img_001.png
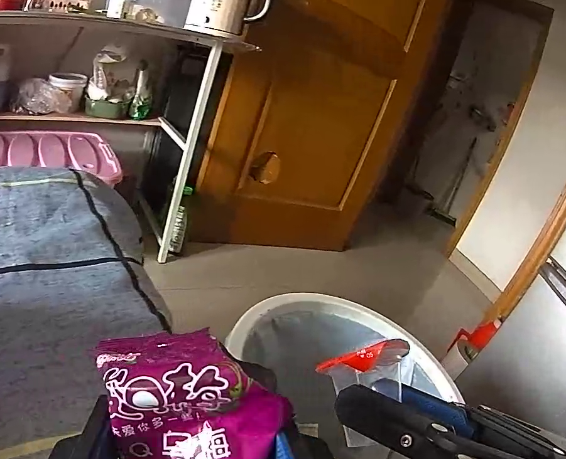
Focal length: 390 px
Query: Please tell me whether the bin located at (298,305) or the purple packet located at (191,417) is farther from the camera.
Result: The bin is further away.
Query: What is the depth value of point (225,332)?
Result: 103.1 cm.
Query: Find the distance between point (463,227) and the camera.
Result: That's 243.5 cm.
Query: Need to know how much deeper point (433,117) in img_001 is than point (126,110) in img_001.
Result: Roughly 183.2 cm farther from the camera.
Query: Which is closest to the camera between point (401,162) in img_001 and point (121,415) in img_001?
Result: Point (121,415) in img_001 is the nearer one.
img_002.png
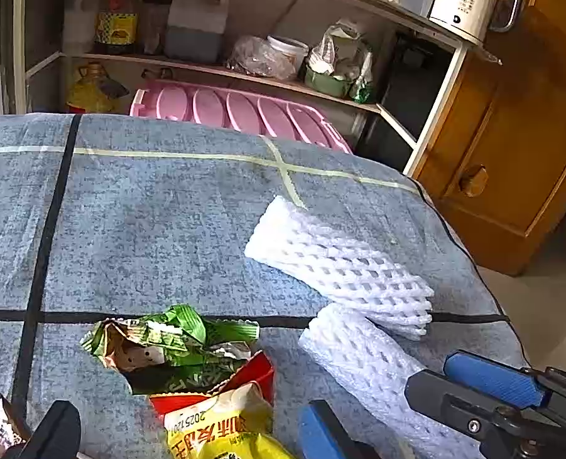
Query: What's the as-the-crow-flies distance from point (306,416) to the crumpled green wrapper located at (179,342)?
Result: Roughly 5.3 cm.
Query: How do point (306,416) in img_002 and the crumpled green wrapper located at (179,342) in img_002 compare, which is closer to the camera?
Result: The nearer one is point (306,416) in img_002.
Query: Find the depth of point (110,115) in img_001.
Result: Roughly 110.7 cm.
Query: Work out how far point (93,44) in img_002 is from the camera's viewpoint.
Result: I'd say 92.1 cm.
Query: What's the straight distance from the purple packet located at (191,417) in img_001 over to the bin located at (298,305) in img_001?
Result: approx 27.6 cm
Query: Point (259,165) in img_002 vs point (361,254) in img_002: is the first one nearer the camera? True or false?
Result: false
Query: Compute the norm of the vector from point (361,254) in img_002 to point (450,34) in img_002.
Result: That's roughly 83.7 cm.
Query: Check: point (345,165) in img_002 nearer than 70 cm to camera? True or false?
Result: true
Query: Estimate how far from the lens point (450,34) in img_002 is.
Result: About 77.3 cm.
